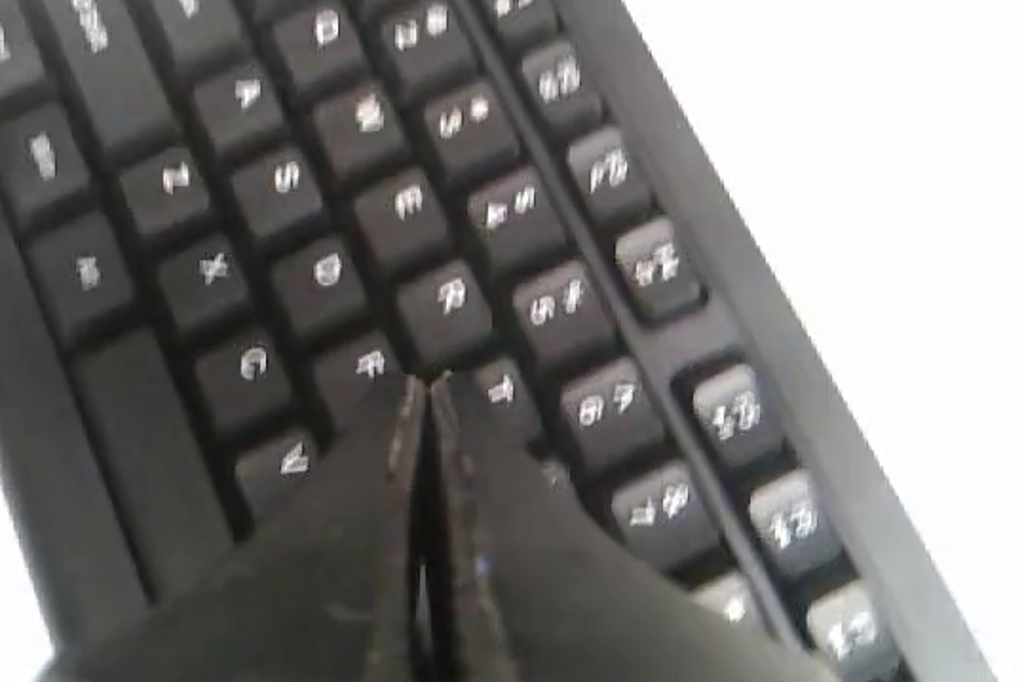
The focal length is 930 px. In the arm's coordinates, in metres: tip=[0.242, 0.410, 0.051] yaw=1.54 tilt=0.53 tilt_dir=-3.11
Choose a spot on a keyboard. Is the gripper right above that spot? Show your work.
Keyboard: at (333, 126)
Where the gripper would land: (427, 466)
Offset right in the picture ≈ -0.019 m
Offset up in the picture ≈ 0.062 m
Picture right, in the arm's axes = (cos(yaw), sin(yaw)) = (cos(1.54), sin(1.54)) = (0.031, 1.000)
Picture up, in the arm's axes = (-sin(yaw), cos(yaw)) = (-1.000, 0.031)
Move = offset right × picture right + offset up × picture up = -0.019 × (0.031, 1.000) + 0.062 × (-1.000, 0.031) = (-0.063, -0.017) m
Target = tip + move = (0.242, 0.410) + (-0.063, -0.017) = (0.179, 0.393) m
Distance to move = √((-0.063)² + (-0.017)²) = 0.065 m
Lined up (within 0.02 m)? 0.065 ≥ 0.02, so no
